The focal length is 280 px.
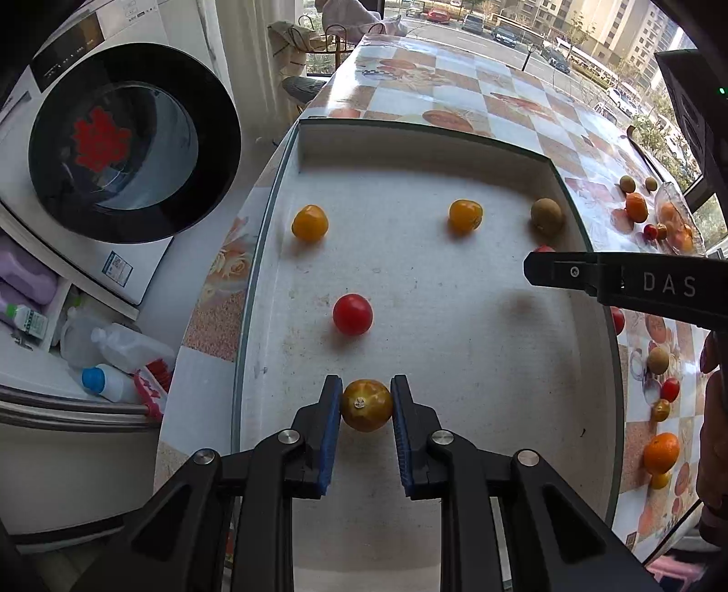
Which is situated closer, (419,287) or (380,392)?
(380,392)

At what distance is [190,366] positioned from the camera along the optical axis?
14.1 cm

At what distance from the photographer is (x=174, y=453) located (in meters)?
0.121

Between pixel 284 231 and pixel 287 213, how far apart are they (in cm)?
1.4

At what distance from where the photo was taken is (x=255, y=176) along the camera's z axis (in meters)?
0.902

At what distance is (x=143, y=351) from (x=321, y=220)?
0.649m

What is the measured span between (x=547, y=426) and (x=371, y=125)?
0.233m

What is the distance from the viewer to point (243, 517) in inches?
1.74

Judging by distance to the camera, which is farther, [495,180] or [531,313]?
[495,180]

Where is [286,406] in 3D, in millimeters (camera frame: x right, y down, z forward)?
(-41, 49, 133)

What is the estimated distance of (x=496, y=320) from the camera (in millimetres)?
155

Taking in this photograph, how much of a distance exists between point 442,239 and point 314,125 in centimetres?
12.3

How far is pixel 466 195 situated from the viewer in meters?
0.188

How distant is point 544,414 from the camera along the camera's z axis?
137 mm

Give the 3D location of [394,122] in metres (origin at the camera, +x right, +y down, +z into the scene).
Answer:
(0.020, -0.138, 0.171)

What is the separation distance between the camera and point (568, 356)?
0.495 ft
